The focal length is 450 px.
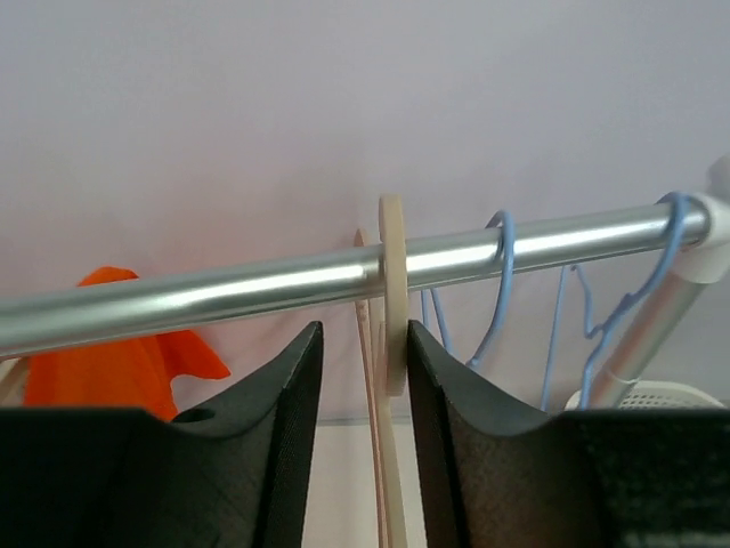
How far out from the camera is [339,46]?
32.5cm

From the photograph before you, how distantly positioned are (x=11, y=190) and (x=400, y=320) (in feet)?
1.356

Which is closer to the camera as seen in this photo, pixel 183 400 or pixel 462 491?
pixel 462 491

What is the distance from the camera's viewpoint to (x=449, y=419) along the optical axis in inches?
3.04

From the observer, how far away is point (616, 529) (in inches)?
1.28

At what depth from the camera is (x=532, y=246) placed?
17.3cm

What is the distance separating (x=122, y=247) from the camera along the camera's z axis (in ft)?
1.423

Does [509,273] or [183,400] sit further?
[183,400]

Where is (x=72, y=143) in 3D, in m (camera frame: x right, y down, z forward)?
(-0.243, -0.110, 0.362)

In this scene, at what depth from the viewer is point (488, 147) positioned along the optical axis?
1.262 feet

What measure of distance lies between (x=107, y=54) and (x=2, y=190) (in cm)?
16.9

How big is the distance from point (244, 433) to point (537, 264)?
5.79 inches

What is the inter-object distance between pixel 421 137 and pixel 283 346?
0.307m

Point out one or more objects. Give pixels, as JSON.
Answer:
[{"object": "pale wooden hanger", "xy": [394, 284]}]

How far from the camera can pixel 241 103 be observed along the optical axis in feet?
1.142

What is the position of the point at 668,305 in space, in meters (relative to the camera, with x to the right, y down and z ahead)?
(0.160, 0.015, 0.235)

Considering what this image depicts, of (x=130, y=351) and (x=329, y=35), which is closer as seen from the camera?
(x=329, y=35)

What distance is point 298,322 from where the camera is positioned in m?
0.523
